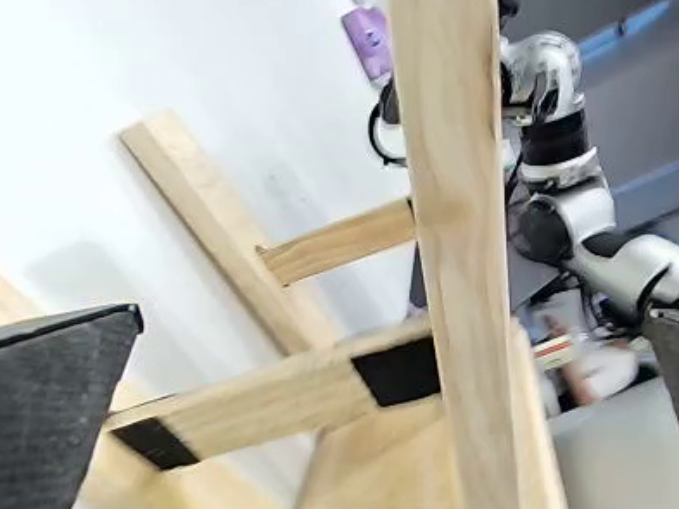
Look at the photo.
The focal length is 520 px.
Please tell me whether pixel 666,282 or the crossbars at 268,399 is farther from the camera.
(A) pixel 666,282
(B) the crossbars at 268,399
Answer:
(A)
How far is pixel 151,447 from me, looking through this camera?
(A) 10.4 centimeters
(B) 5.5 centimeters
(C) 2.9 centimeters
(D) 19.6 centimeters
Answer:
(D)
From the camera, how far is pixel 659,264?
(A) 110.7 centimeters
(B) 65.8 centimeters
(C) 39.2 centimeters
Answer:
(C)
Camera distance of pixel 664,361?
(A) 4.3 centimeters
(B) 8.5 centimeters
Answer:
(B)
Need depth of pixel 591,259 from the camera.
(A) 42.5 centimeters
(B) 8.9 centimeters
(C) 19.5 centimeters
(D) 4.1 centimeters
Answer:
(A)
